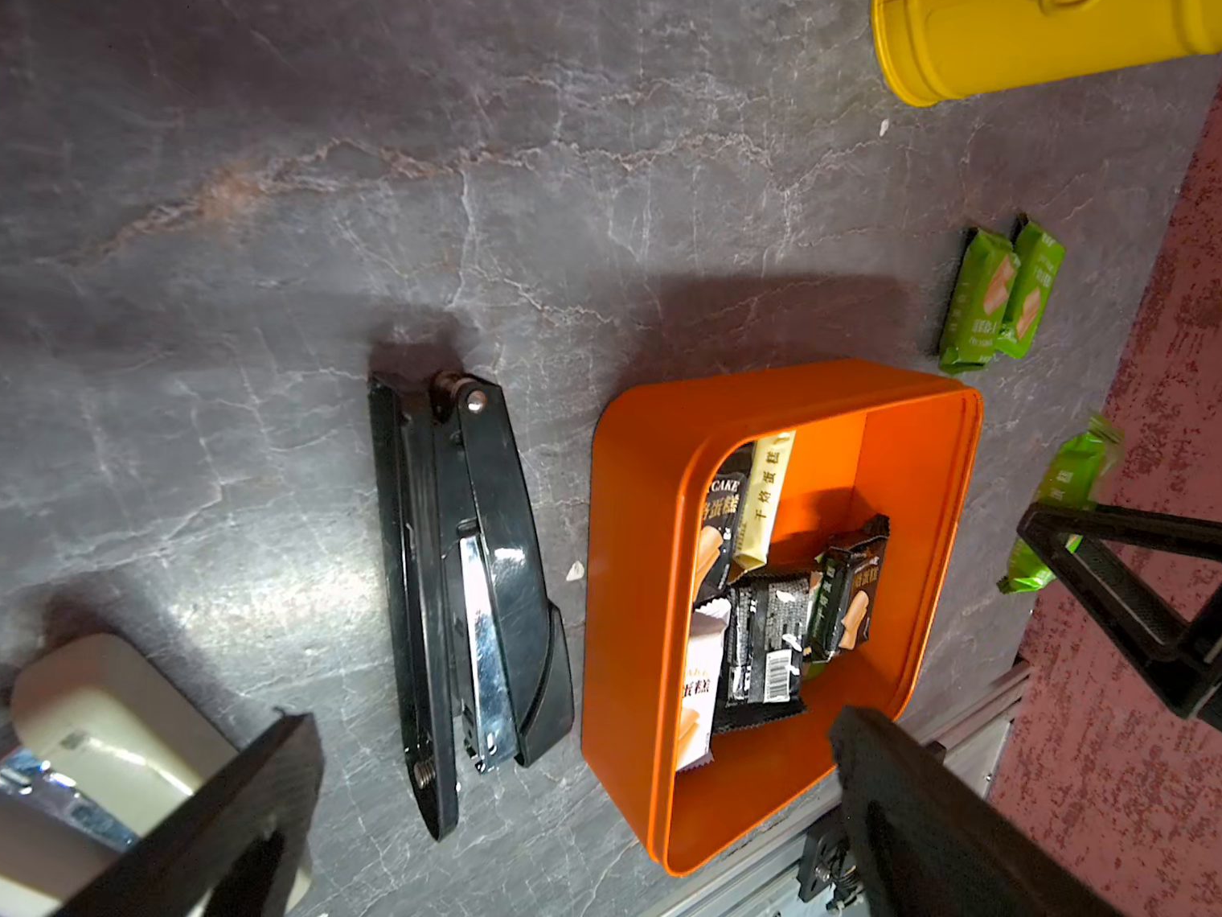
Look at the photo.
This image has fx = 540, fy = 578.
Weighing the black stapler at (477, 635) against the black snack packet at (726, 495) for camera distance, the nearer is the black stapler.
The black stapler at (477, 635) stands 0.036 meters high.
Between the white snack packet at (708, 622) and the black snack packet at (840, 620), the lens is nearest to the white snack packet.
